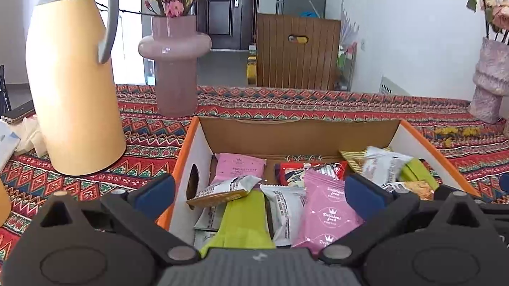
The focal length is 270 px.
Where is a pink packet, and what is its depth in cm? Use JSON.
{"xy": [231, 165], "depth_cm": 34.8}
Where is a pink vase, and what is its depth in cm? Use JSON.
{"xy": [176, 43], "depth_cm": 46.2}
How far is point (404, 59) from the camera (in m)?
1.320
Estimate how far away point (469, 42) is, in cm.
80.0
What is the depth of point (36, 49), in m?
0.248
